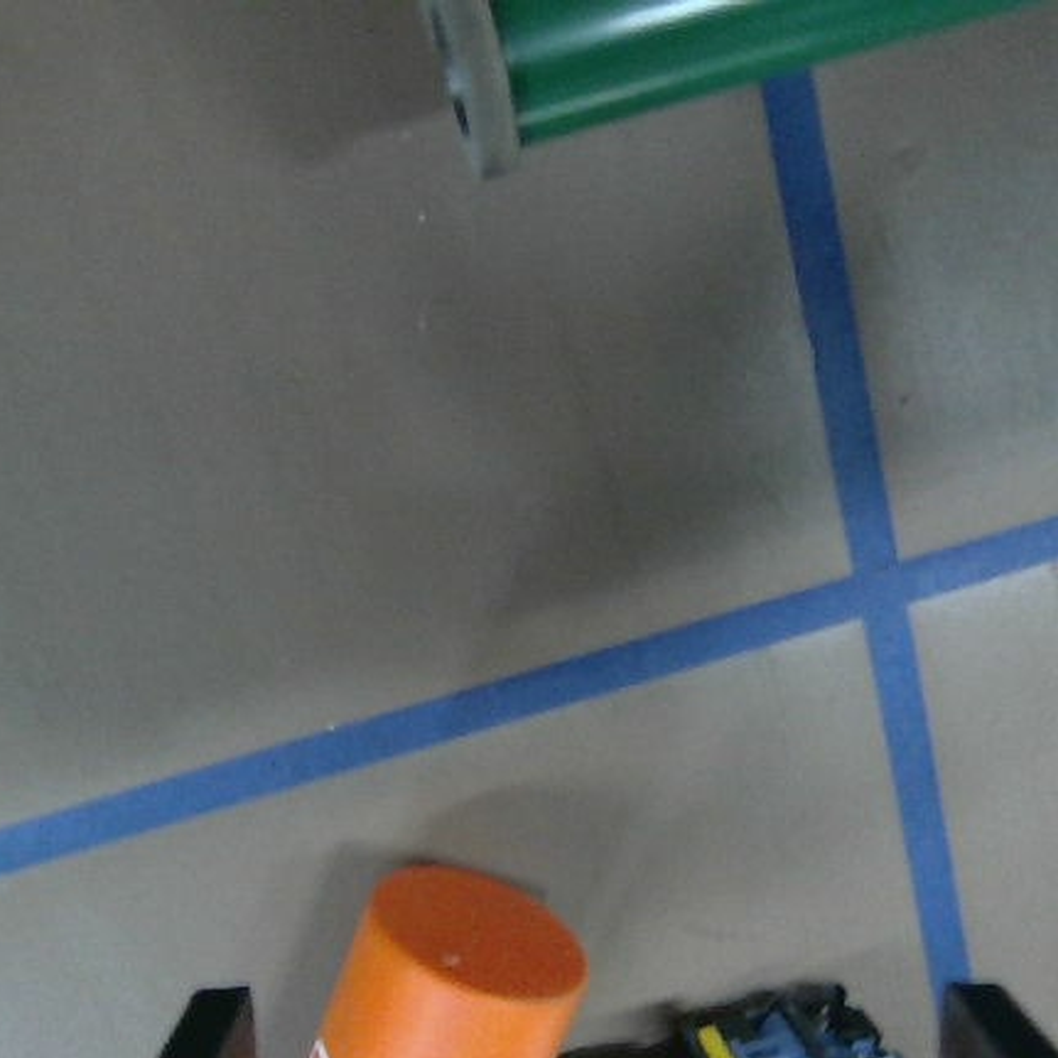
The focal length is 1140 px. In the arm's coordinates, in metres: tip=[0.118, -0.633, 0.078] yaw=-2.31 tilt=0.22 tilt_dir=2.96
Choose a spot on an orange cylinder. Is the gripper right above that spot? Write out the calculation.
Orange cylinder: at (465, 980)
Going straight down, the gripper lands at: (531, 760)
Offset right in the picture ≈ -0.017 m
Offset up in the picture ≈ -0.023 m
Picture right, in the arm's axes = (cos(yaw), sin(yaw)) = (cos(-2.31), sin(-2.31)) = (-0.674, -0.739)
Picture up, in the arm's axes = (-sin(yaw), cos(yaw)) = (0.739, -0.674)
Move = offset right × picture right + offset up × picture up = -0.017 × (-0.674, -0.739) + (-0.023) × (0.739, -0.674) = (-0.006, 0.028) m
New position = tip + move = (0.118, -0.633) + (-0.006, 0.028) = (0.112, -0.605) m
Distance to move = √((-0.006)² + 0.028²) = 0.029 m
Lined up (within 0.02 m)? 0.029 ≥ 0.02, so no
